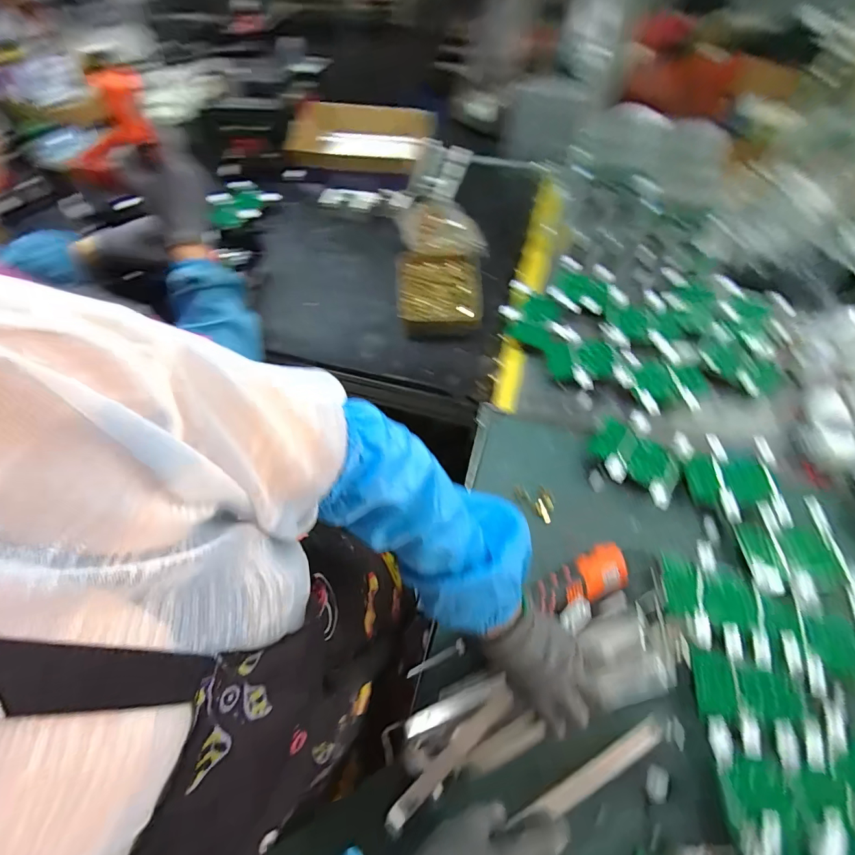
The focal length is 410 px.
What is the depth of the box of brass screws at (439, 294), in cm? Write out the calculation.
Edge pixels: (396, 294), (483, 294)
Physical size parallel to the image plane ≈ 16.2 cm
Size in the image = 483 − 396 = 87 px
Depth = focal length × physical size / size in the image = 410 × 16.2 / 87 = 76.3 cm
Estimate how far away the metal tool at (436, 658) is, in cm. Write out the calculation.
Edge pixels: (408, 678), (464, 644)
Physical size parallel to the image plane ≈ 7.8 cm
Size in the image = √((464 − 408)² + (678 − 644)²) = 66 px
Depth = focal length × physical size / size in the image = 410 × 7.8 / 66 = 48.5 cm
